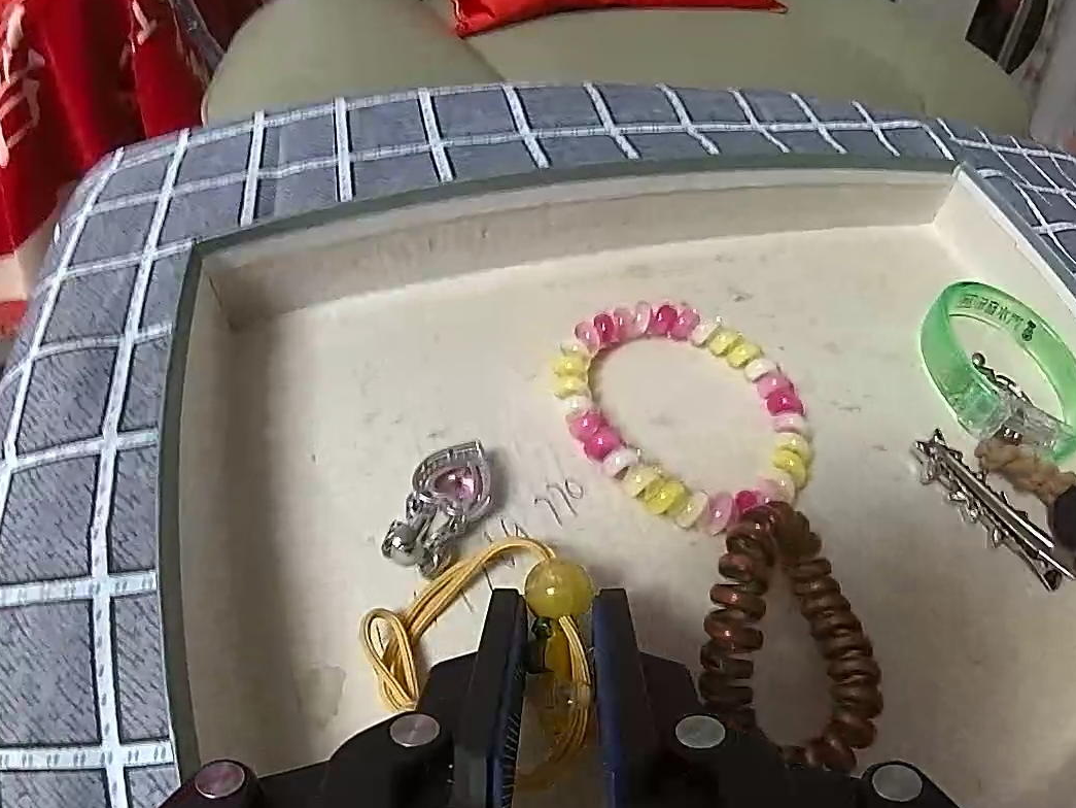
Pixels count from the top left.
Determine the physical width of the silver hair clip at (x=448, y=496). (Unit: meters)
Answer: 0.017 meters.
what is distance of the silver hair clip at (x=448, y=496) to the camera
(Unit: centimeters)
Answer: 14.0 centimeters.
